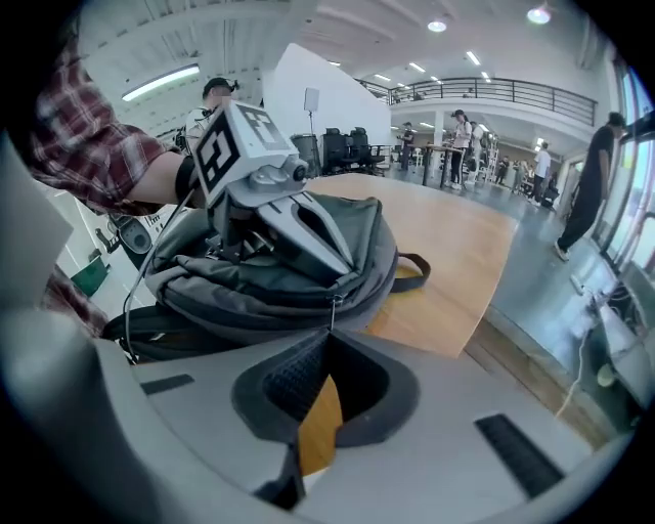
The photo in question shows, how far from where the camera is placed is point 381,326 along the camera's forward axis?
0.17m

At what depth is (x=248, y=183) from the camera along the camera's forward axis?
0.12 meters

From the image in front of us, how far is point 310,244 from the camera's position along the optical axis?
135 mm

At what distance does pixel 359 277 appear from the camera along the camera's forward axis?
0.14 meters

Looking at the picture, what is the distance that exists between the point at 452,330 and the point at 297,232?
208mm

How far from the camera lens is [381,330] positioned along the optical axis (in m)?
0.16

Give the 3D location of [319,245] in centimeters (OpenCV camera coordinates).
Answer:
(-1.0, -1.0, 14.1)

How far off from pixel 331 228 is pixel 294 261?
0.06 metres

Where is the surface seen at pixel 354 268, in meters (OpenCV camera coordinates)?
(0.024, 0.013, 0.152)

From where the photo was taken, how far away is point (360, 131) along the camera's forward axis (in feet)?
9.60

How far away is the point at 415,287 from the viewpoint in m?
0.20

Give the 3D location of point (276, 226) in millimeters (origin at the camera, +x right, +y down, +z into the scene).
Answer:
(-44, -24, 122)

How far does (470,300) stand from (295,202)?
0.27 m

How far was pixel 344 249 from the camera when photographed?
0.16 m

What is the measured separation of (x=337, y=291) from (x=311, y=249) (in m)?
0.04

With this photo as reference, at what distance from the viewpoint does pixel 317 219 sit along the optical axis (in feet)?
0.56
